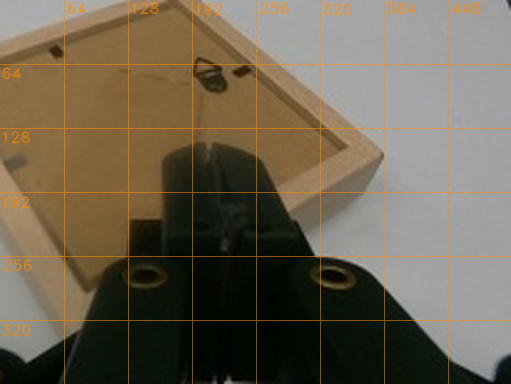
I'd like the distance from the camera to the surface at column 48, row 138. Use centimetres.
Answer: Approximately 17.5 centimetres.
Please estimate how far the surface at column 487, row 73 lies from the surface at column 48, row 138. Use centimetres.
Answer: Approximately 22.0 centimetres.
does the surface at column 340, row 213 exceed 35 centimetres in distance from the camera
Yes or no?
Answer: No.
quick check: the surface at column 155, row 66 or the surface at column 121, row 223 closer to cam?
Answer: The surface at column 121, row 223.
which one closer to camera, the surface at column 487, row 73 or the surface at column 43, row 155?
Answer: The surface at column 43, row 155.
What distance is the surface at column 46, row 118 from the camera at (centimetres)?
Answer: Approximately 18.0 centimetres.
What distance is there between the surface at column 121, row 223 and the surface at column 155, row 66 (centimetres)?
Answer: Approximately 7.9 centimetres.
